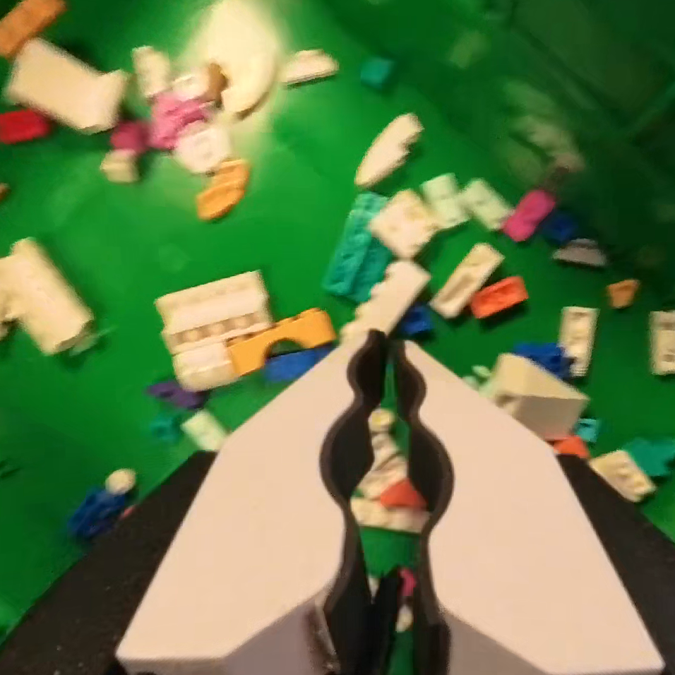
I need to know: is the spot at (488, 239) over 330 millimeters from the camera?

No

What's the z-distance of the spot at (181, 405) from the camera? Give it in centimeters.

About 18.9 centimeters

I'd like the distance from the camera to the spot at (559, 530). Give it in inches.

About 3.0 inches

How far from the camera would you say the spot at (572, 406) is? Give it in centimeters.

About 17.5 centimeters

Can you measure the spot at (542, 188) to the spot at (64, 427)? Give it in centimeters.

About 17.7 centimeters

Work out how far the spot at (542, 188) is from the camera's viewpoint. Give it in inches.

About 7.1 inches

